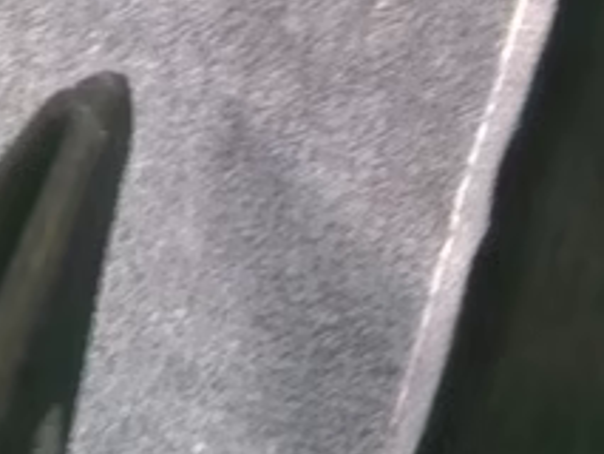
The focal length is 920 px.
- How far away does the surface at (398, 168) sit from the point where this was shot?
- Approximately 0.169 m.
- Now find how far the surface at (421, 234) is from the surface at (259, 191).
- Approximately 0.031 m.
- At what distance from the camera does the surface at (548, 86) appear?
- Roughly 0.165 m.
